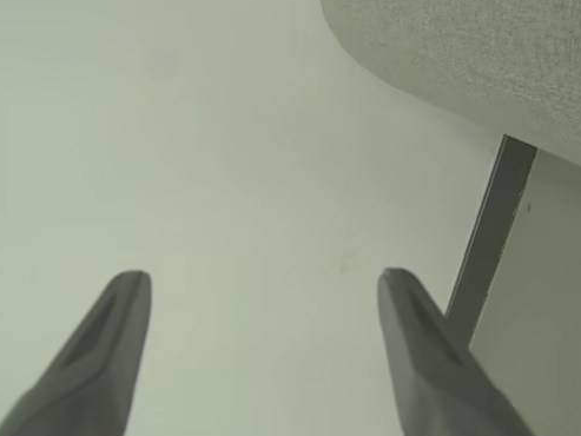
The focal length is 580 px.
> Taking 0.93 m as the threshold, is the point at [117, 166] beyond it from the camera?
No
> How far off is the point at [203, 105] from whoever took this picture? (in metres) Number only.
0.577
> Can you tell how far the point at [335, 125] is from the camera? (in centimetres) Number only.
62.0
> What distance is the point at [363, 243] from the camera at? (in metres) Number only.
0.684
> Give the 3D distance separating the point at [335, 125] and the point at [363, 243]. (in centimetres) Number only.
14.7
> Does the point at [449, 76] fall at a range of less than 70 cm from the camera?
Yes
